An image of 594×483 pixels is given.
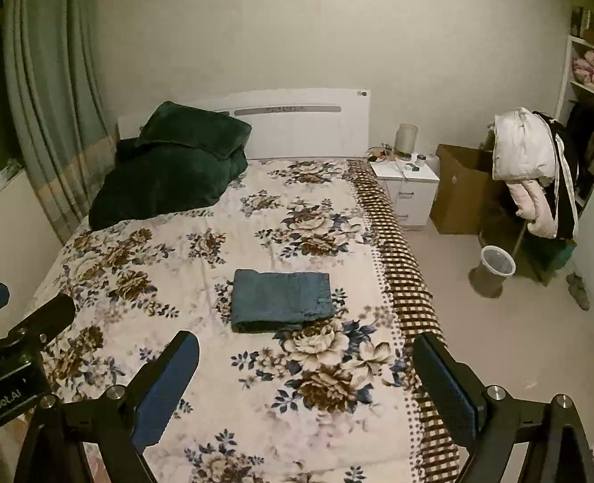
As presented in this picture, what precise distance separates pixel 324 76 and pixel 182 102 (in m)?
0.984

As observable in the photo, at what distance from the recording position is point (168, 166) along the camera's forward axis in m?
1.319

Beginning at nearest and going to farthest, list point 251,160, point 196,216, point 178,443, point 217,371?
point 178,443, point 217,371, point 196,216, point 251,160

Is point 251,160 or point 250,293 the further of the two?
point 251,160

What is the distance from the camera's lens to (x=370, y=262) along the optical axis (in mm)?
1033

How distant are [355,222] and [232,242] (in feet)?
1.810

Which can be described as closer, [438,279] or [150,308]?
[150,308]

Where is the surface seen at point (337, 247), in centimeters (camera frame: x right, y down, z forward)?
(16.5, 2.5, 110.5)

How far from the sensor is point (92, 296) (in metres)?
0.914

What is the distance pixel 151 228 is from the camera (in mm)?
1247

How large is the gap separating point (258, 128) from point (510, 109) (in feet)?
6.638

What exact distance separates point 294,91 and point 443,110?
42.92 inches

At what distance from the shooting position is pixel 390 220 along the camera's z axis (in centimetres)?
123.6

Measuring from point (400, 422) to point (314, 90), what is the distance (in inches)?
70.37

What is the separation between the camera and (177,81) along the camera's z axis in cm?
153.2

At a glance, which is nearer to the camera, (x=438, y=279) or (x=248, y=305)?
(x=248, y=305)

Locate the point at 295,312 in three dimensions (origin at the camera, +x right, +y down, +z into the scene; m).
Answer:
(-0.004, 0.220, 0.837)

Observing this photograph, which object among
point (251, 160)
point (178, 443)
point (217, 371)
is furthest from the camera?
point (251, 160)

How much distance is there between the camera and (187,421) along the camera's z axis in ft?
1.944

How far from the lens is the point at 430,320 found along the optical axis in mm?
815

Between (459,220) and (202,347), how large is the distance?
1.916 metres

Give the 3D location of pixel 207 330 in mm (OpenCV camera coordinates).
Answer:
(-290, 285, 823)

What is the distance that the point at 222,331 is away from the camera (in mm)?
821
